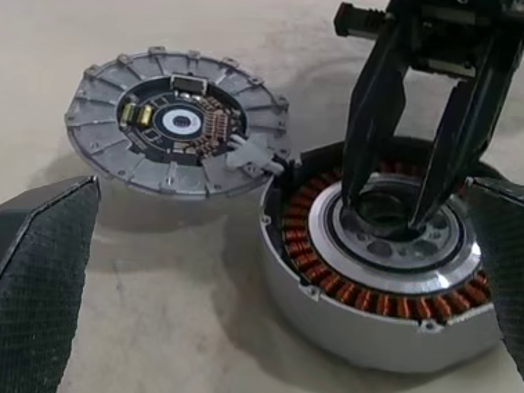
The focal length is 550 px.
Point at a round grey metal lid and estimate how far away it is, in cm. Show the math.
Location: (176, 125)
Edge pixels: (72, 102), (286, 143)
Size in the image = sqrt((286 - 72)^2 + (143 - 102)^2) = 218 px
Actual size ≈ 8.2 cm
Depth = focal length * actual size / size in the image = 550 * 8.2 / 218 = 20.7 cm
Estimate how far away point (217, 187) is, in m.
0.189
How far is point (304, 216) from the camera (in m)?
0.191
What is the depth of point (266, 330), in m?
0.178
